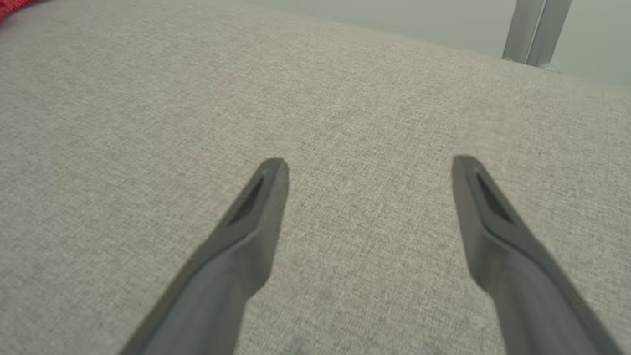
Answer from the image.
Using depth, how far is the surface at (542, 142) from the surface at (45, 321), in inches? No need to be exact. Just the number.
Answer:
10
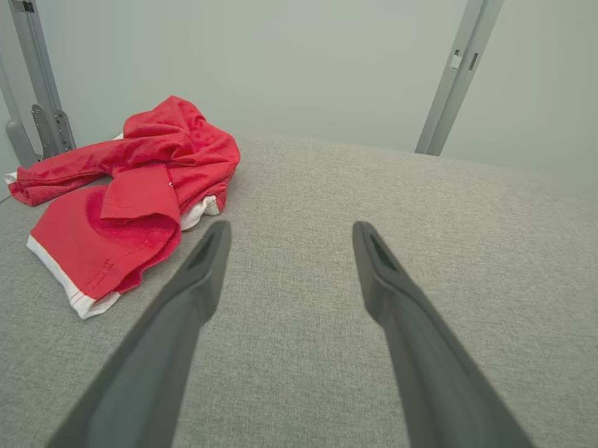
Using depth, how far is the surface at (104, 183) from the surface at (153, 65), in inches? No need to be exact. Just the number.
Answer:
20
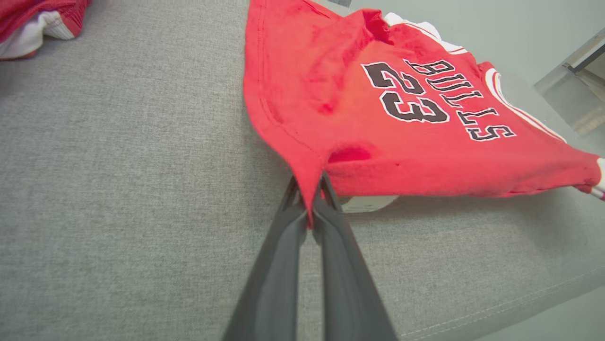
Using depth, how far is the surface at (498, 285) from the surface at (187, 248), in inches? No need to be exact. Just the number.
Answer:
9
